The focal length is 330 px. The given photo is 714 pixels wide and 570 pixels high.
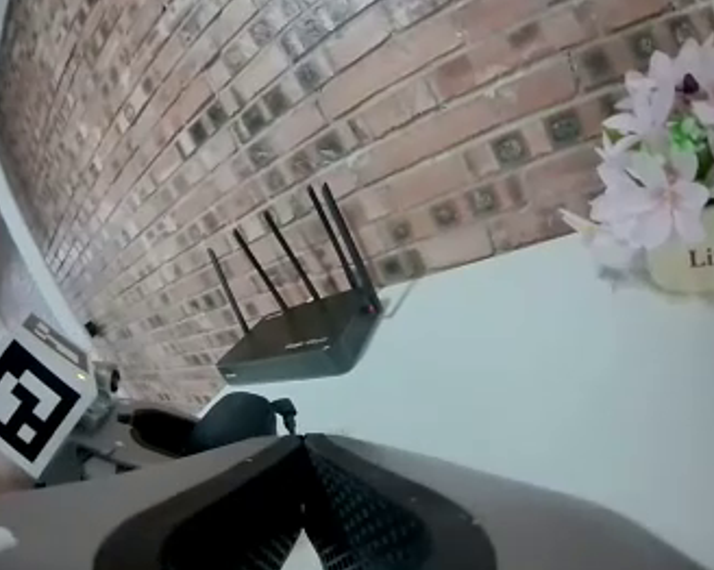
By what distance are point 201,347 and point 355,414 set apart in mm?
827

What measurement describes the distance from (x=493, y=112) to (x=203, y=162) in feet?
1.88

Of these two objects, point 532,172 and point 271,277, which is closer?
point 532,172

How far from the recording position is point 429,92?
1.431 feet

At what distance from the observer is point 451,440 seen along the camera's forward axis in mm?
250

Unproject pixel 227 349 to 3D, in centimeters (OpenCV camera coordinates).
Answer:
(-38.5, 19.7, 92.5)

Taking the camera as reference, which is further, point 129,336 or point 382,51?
point 129,336

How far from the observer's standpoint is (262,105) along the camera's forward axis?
1.748ft

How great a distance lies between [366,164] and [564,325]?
37.2 centimetres

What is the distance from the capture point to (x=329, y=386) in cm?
39.8

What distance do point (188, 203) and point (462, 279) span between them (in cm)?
63.7

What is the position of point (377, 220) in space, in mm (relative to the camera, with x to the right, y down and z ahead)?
(37, -110, 562)

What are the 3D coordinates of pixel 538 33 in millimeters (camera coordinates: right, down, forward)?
(251, -323, 349)

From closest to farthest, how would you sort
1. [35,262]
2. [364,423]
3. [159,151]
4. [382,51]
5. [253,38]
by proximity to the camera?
[364,423] < [382,51] < [253,38] < [159,151] < [35,262]

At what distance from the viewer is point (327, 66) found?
464 millimetres

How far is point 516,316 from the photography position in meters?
0.36

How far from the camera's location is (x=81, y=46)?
0.60m

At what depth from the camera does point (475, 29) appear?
14.71 inches

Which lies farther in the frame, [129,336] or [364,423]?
[129,336]

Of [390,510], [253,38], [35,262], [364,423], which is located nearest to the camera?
[390,510]

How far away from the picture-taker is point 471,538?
0.179 ft

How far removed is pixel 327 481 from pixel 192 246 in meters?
0.82

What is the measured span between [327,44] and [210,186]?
393mm
